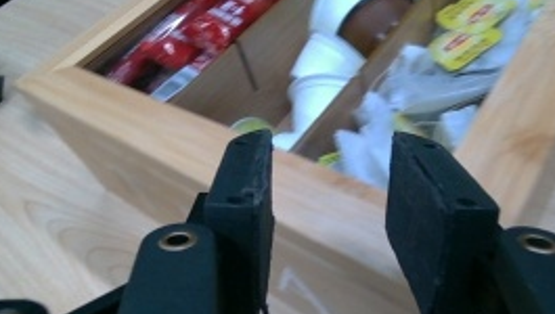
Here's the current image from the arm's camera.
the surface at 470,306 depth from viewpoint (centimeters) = 7.8
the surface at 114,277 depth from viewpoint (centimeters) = 24.7
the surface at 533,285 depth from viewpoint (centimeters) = 6.0
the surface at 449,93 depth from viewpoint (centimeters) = 17.6
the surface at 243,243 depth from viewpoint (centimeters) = 7.6
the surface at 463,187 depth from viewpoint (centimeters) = 7.8
